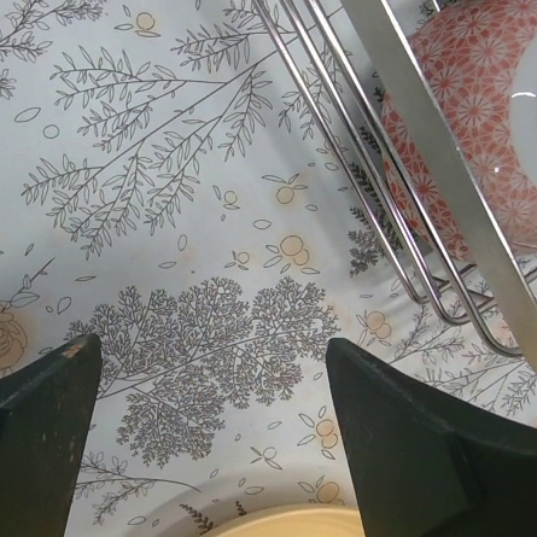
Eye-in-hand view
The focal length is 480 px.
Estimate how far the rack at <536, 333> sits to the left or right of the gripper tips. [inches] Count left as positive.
-3.5
